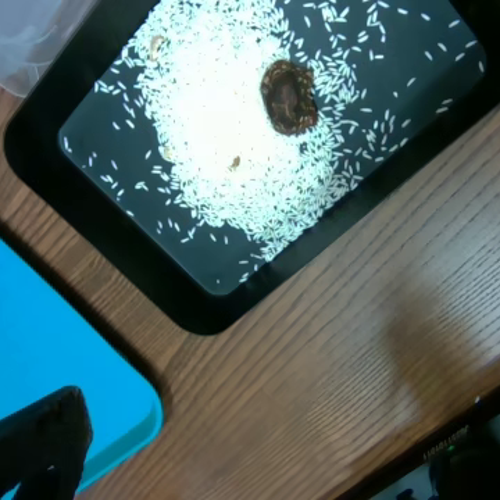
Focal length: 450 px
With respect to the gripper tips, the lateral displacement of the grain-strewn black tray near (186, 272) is 88 mm left.
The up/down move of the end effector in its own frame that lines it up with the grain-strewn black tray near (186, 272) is 87 mm down.
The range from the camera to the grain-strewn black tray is 340 mm.
